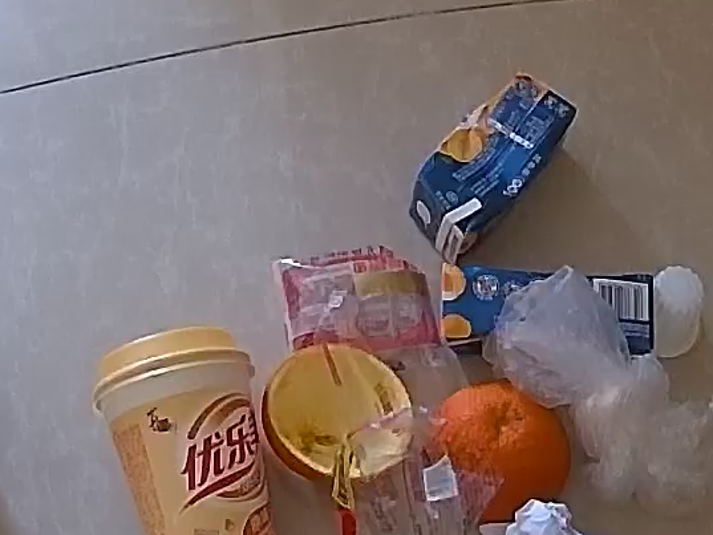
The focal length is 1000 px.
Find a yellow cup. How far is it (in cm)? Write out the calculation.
Position in the image: (195, 473)
Edges: (130, 491), (264, 458)
Apparent size = √((264 - 130)² + (491 - 458)²) = 138 px
Physical size ≈ 6.7 cm
Depth = focal length · physical size / apparent size = 1000 · 6.7 / 138 = 48.6 cm
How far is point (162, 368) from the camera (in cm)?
47.8
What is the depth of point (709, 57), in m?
0.629
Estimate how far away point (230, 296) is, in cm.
57.6
